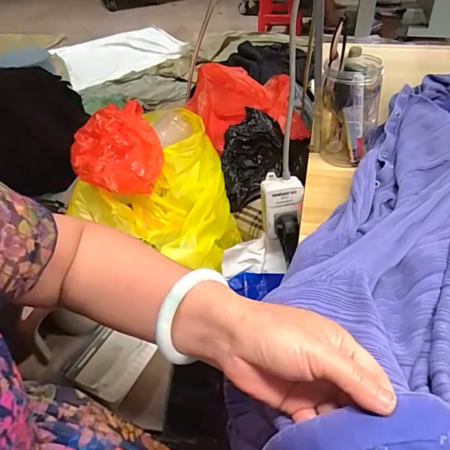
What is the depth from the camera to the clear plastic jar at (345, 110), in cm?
57.1
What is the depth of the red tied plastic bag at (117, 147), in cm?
63.0
